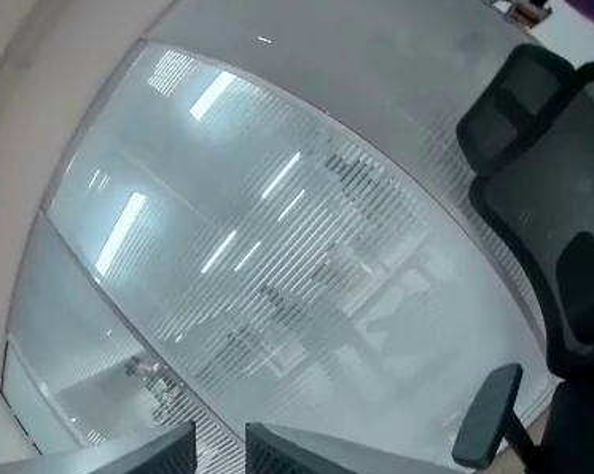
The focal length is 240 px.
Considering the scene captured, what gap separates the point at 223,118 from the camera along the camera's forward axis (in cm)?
79.7

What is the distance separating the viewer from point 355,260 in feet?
2.35

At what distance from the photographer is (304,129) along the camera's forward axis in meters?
0.76

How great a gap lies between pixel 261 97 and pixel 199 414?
44.82 inches

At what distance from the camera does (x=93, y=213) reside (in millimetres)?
812

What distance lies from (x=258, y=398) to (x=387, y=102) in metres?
1.01

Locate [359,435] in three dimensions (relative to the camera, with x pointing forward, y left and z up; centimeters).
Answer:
(63.2, -24.7, -60.6)

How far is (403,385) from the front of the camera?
0.65 metres

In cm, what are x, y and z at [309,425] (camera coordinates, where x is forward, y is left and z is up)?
(64.5, -8.1, -59.4)

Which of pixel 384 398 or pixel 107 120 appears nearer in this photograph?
pixel 384 398

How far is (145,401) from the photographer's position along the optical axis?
684 mm

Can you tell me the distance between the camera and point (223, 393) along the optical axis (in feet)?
2.24

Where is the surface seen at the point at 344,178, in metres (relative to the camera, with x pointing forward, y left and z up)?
(0.743, -0.140, 0.168)

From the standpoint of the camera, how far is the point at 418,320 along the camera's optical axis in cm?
67.5

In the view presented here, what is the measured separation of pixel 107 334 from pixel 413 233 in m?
1.18

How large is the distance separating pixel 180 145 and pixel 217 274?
0.49 meters

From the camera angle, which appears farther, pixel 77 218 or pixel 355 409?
pixel 77 218

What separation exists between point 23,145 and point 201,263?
1408 millimetres

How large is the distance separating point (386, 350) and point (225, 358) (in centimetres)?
50.9

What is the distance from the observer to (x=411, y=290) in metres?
0.69

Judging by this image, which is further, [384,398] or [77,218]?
[77,218]
